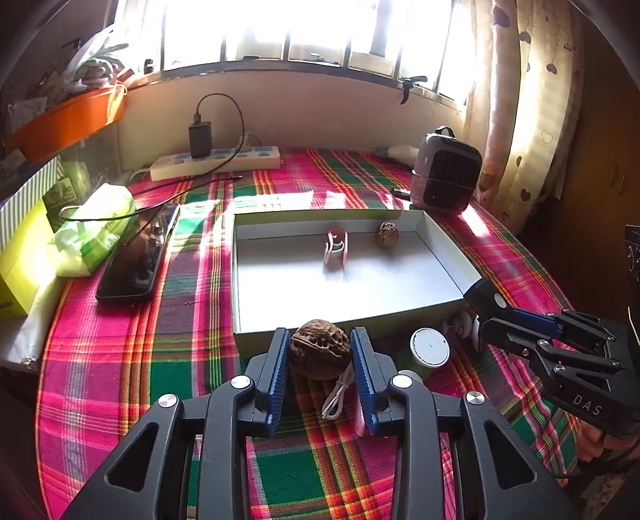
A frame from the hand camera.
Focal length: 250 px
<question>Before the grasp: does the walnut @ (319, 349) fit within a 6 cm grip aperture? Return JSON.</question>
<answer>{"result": true}</answer>
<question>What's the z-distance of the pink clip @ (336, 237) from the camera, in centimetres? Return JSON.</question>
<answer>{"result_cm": 26.6}</answer>
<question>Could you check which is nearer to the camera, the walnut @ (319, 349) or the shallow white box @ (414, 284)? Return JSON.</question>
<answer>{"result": "walnut"}</answer>
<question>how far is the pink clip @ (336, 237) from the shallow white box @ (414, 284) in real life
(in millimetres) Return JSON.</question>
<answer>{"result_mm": 99}</answer>
